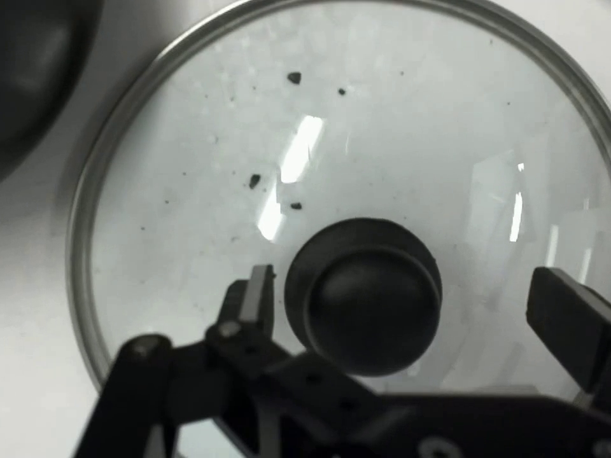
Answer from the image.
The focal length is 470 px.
Q1. From this vantage point, how far off is the point at [196, 415]?
A1. 11.4cm

Q2. Quick one: depth of the point at [173, 123]?
A2. 20.4cm

Q3. Which one is closer to the lens, the point at [56, 304] or the point at [337, 362], in this image?
A3. The point at [337, 362]

